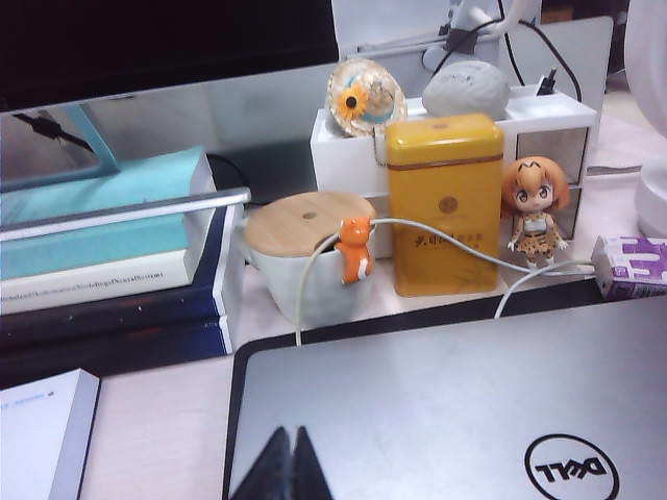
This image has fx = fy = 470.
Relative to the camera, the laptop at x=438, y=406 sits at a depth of 25 cm.
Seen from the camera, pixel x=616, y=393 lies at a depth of 24 cm.
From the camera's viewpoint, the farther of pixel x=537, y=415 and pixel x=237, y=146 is pixel x=237, y=146.
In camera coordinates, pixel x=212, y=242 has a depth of 42 cm.
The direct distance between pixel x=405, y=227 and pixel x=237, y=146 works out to 29 cm.
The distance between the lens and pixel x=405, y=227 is 37 cm.
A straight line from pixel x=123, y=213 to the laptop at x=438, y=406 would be 27 cm long.
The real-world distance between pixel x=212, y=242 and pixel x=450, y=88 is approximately 25 cm.
